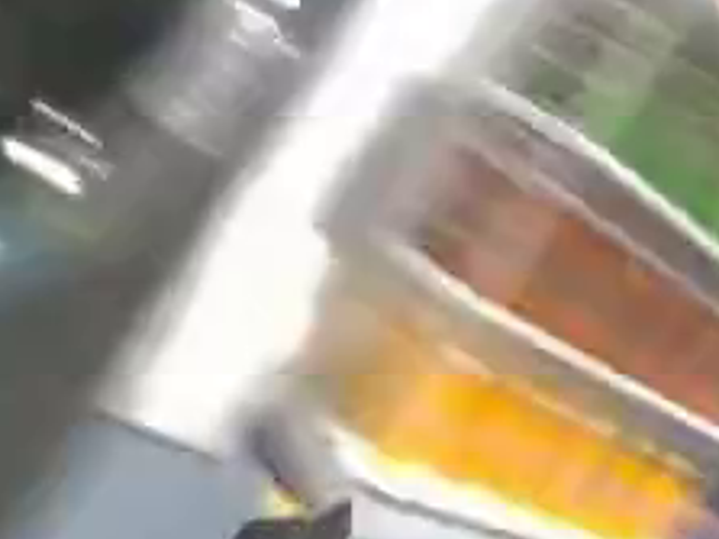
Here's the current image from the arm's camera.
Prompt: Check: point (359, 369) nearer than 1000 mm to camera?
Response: No.

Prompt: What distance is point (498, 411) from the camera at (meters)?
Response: Roughly 1.911 m.

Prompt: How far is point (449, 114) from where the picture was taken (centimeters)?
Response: Roughly 172.0 cm.

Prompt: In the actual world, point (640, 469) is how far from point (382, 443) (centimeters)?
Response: Roughly 71.3 cm.

